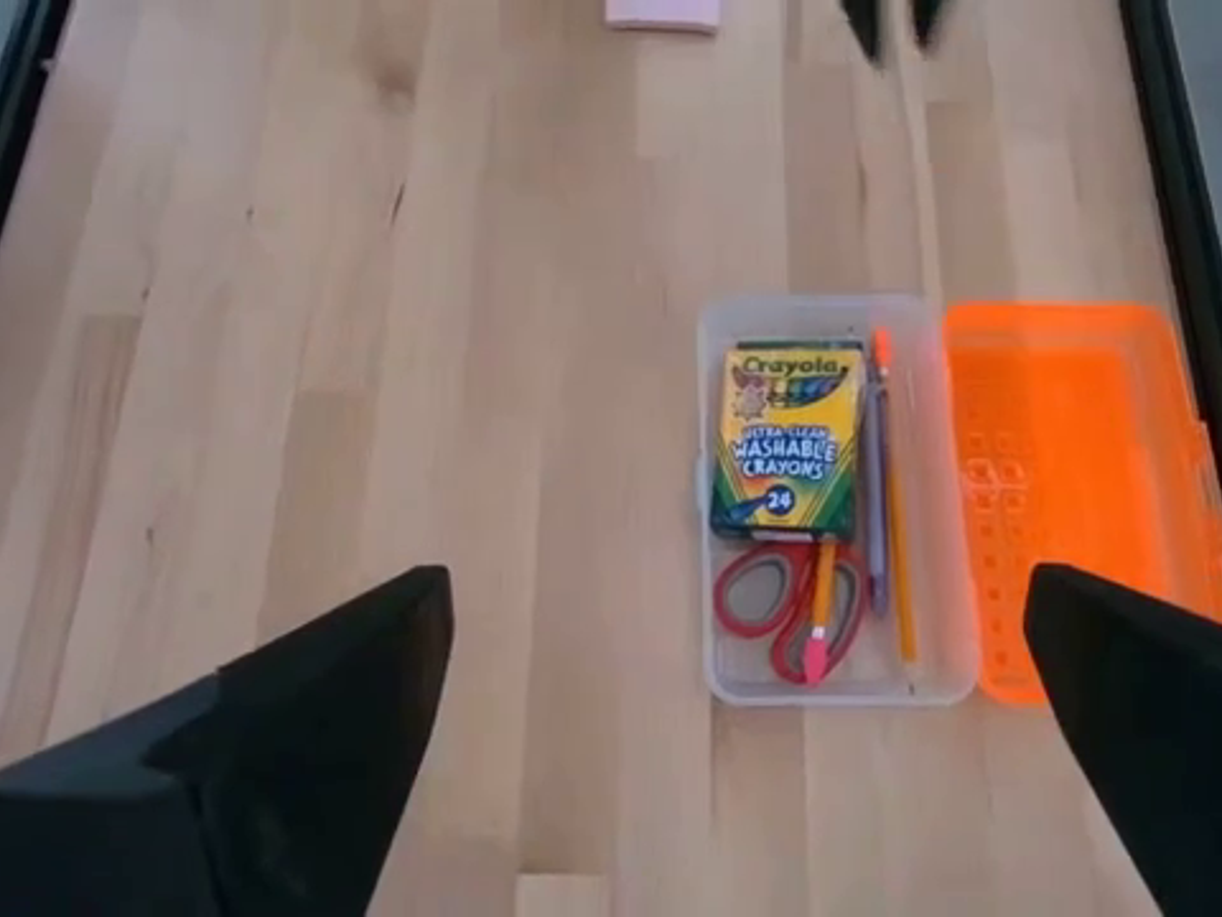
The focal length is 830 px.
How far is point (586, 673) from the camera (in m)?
0.42
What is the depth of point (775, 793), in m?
0.41
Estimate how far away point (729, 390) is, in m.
0.44
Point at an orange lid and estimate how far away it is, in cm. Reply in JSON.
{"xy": [1083, 447], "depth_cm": 47.1}
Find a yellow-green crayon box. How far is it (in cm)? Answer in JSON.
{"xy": [795, 380], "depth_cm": 43.4}
